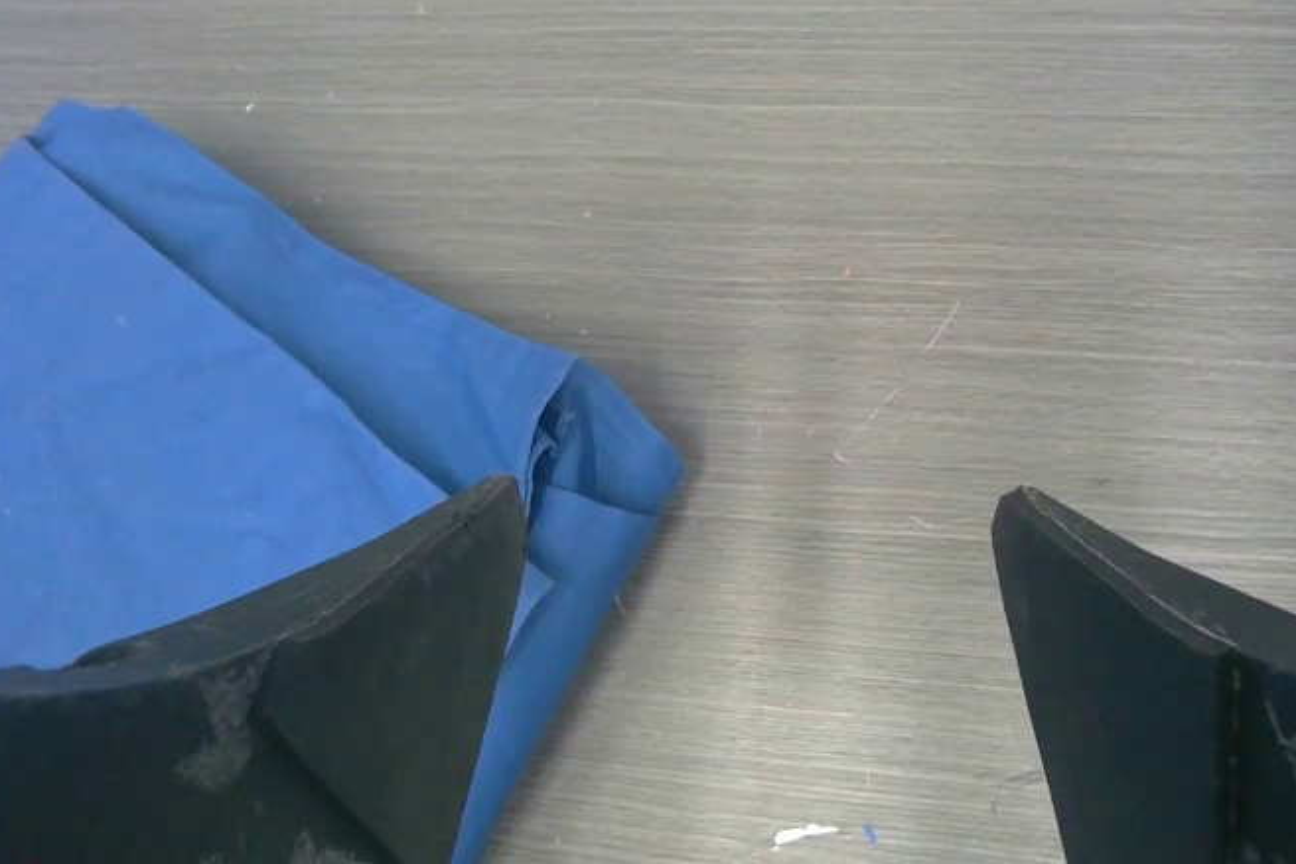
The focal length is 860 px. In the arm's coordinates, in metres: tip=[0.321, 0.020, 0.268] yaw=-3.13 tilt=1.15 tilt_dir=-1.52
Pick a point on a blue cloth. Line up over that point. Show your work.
Blue cloth: pixel (221, 395)
Going straight down, the gripper lands at: (817, 587)
Error right in the picture ≈ -0.239 m
Error up in the picture ≈ 0.074 m
Picture right, in the arm's axes = (cos(yaw), sin(yaw)) = (cos(-3.13), sin(-3.13)) = (-1.000, -0.012)
Picture up, in the arm's axes = (-sin(yaw), cos(yaw)) = (0.012, -1.000)
Move = error right · picture right + error up · picture up = -0.239 · (-1.000, -0.012) + 0.074 · (0.012, -1.000) = (0.240, -0.071) m
New position = tip + move = (0.321, 0.020) + (0.240, -0.071) = (0.561, -0.051) m
Length of the move = √(0.240² + (-0.071)²) = 0.250 m
Already lined up (within 0.02 m)? 0.250 ≥ 0.02, so no
